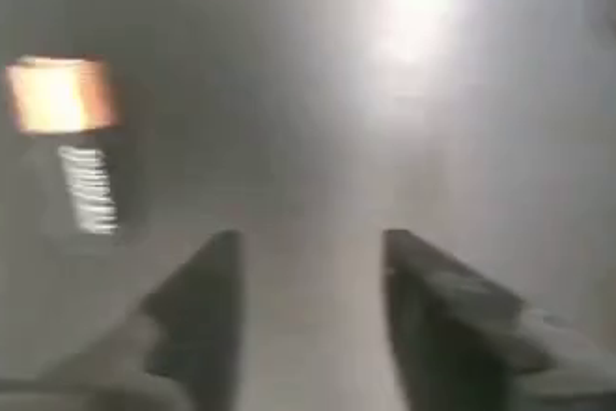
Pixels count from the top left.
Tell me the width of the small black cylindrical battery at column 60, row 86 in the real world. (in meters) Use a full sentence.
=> To fit around the small black cylindrical battery at column 60, row 86, the fingers should spread 0.026 meters.
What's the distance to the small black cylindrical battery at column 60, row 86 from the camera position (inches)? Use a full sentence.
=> The depth of the small black cylindrical battery at column 60, row 86 is 6.5 inches.
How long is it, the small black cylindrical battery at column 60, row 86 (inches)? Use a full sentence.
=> The real-world length of the small black cylindrical battery at column 60, row 86 comes to approximately 2.1 inches.
